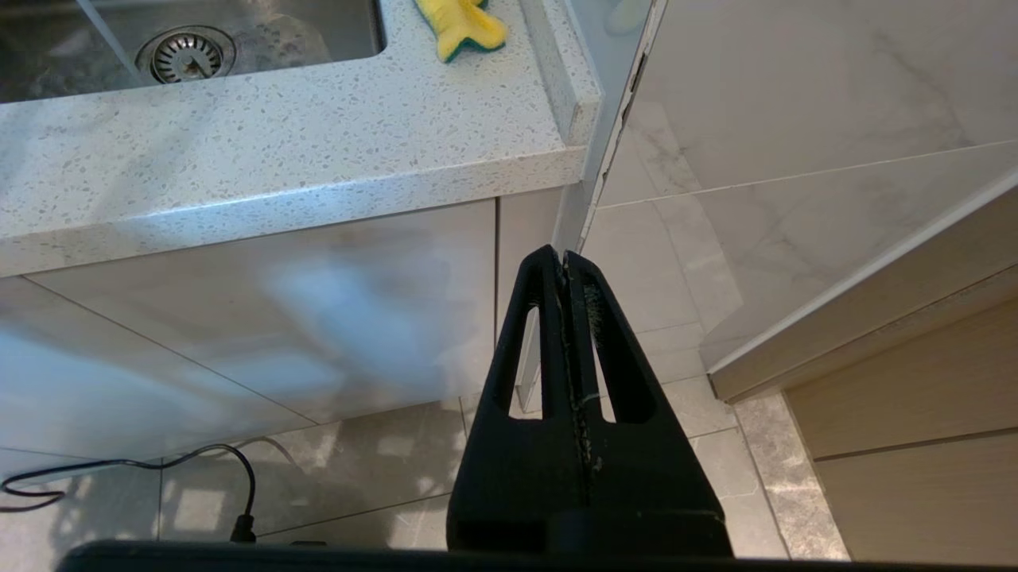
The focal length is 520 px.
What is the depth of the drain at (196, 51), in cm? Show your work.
Real span ≈ 11.8 cm
Edge pixels: (136, 60), (234, 47)
Span in pixels = √((234 - 136)² + (60 - 47)²) = 99 px
Depth = focal length × real span / span in pixels = 520 × 11.8 / 99 = 62.0 cm
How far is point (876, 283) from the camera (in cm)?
63.5
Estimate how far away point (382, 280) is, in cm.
45.7
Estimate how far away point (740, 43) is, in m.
0.246
